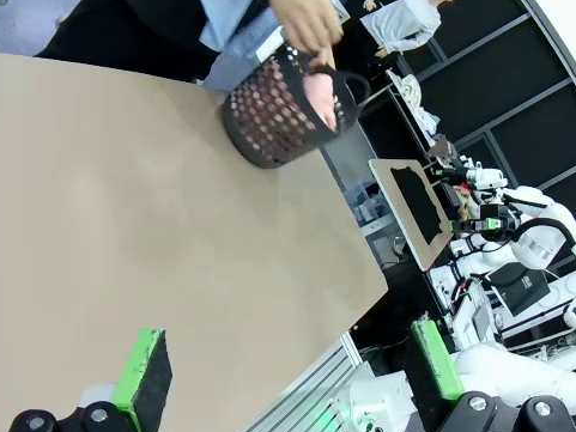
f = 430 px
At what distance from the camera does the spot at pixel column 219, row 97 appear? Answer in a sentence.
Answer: The camera sees the spot at pixel column 219, row 97 at a depth of 3 ft.
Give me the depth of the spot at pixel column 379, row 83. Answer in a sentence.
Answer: The spot at pixel column 379, row 83 lies at roughly 16 ft from the camera.
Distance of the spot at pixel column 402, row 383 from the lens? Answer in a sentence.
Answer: Relative to the camera, the spot at pixel column 402, row 383 sits at a depth of 3 ft.
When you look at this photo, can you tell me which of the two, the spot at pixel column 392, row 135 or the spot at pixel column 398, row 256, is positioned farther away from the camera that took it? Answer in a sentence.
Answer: Of the pair the spot at pixel column 392, row 135 and the spot at pixel column 398, row 256, the one farther out is the spot at pixel column 392, row 135.
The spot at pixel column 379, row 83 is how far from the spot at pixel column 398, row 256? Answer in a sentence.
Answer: Going straight from the spot at pixel column 398, row 256 to the spot at pixel column 379, row 83 covers 10 ft.
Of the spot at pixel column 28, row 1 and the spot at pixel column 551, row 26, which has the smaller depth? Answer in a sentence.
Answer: Depth-wise, of the spot at pixel column 28, row 1 and the spot at pixel column 551, row 26, the nearer is the spot at pixel column 28, row 1.
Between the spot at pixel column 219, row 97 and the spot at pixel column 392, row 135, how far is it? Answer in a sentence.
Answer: A string stretched from the spot at pixel column 392, row 135 to the spot at pixel column 219, row 97 would measure 14 ft.
